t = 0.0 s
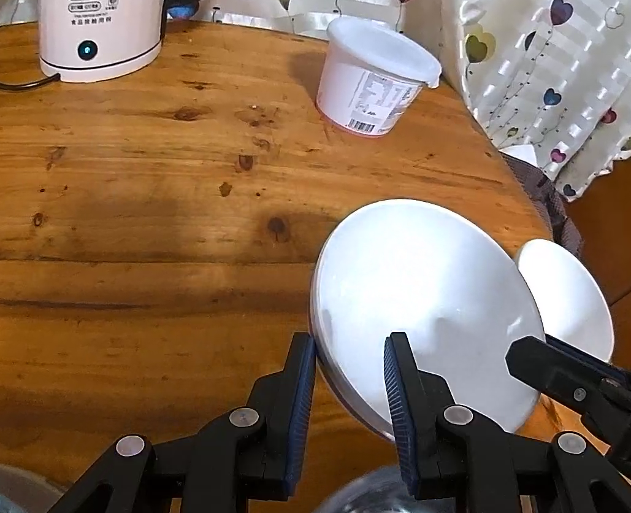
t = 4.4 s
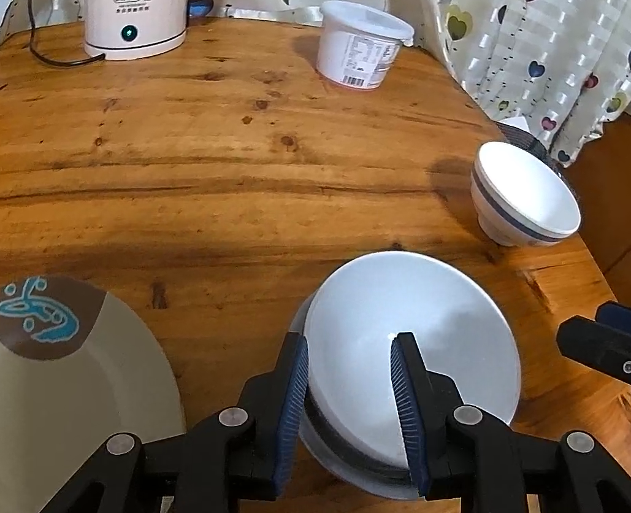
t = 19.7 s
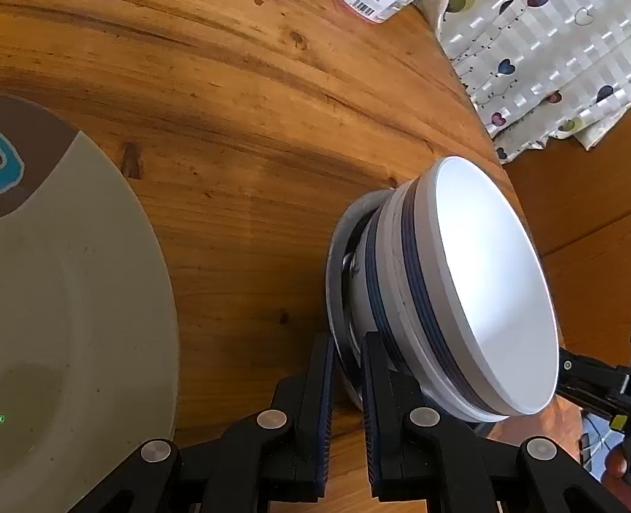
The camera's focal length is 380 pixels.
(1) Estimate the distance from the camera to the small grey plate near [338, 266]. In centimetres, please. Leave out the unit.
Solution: 13.8
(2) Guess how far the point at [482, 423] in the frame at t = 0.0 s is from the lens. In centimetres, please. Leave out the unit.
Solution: 7.2
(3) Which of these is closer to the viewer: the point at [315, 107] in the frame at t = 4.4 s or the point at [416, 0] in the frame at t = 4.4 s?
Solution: point at [315, 107] in the frame at t = 4.4 s
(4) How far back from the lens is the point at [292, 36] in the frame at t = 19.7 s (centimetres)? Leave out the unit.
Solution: 26.0
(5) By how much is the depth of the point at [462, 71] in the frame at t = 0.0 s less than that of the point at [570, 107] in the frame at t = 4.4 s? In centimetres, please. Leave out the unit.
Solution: 27.0
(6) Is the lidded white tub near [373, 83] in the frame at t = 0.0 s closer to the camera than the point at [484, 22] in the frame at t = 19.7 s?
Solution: Yes.
